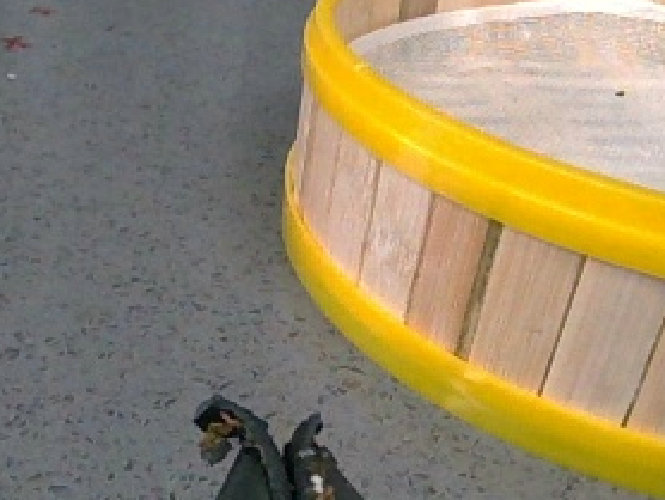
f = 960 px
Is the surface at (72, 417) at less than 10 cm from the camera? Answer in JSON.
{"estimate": false}
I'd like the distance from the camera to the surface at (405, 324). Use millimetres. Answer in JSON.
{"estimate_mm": 233}
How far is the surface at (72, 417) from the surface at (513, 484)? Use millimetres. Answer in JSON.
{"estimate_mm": 98}
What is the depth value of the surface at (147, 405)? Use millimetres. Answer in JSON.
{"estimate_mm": 218}
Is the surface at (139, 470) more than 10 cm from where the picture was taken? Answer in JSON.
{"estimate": true}
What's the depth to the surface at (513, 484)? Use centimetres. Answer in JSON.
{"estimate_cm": 21.5}
